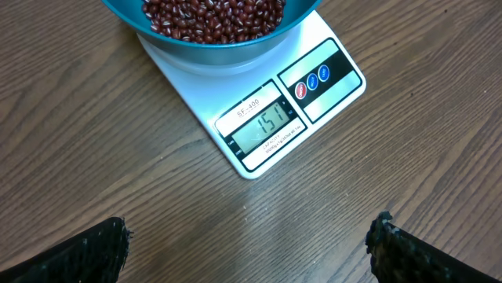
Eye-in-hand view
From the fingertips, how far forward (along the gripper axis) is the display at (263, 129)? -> To be level with the display at (263, 129), the gripper must still advance 137 mm.
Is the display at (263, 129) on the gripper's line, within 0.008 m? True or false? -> false
